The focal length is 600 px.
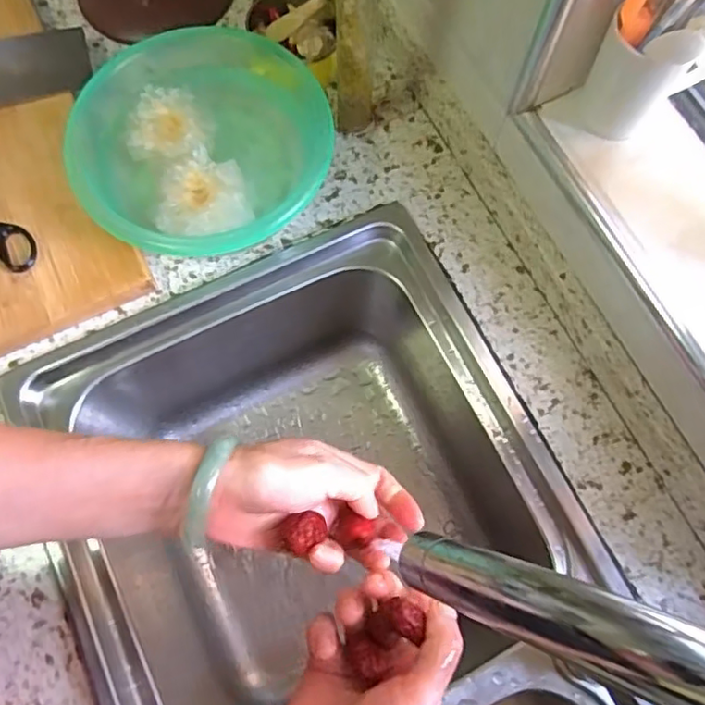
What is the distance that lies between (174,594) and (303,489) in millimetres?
317

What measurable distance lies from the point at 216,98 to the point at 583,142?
1.087 feet

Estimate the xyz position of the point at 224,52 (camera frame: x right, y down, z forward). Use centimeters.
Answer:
(-11.9, -27.9, 55.6)

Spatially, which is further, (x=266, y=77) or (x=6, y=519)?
(x=266, y=77)

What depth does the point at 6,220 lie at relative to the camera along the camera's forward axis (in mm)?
541

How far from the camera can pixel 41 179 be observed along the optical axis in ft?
1.809

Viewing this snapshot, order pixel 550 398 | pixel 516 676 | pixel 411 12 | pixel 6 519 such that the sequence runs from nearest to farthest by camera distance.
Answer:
pixel 6 519, pixel 516 676, pixel 550 398, pixel 411 12

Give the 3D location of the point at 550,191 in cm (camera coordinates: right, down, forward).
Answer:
(16.9, -13.8, 50.8)

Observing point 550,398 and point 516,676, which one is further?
point 550,398

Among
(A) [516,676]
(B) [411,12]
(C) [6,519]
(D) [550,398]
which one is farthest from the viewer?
(B) [411,12]

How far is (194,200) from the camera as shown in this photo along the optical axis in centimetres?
53.4

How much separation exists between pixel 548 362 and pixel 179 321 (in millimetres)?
334

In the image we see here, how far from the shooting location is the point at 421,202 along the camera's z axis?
580mm

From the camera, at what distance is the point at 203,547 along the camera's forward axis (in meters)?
0.672

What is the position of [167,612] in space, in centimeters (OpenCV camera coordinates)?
(-16.9, 23.8, 55.2)

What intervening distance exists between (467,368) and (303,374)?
240 mm

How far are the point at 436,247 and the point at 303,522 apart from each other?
308 millimetres

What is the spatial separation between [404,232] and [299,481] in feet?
0.972

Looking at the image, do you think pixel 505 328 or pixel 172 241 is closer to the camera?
pixel 172 241

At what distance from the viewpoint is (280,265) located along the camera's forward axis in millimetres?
558

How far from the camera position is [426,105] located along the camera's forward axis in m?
0.591

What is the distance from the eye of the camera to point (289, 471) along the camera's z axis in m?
0.341

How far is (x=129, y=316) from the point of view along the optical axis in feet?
1.799
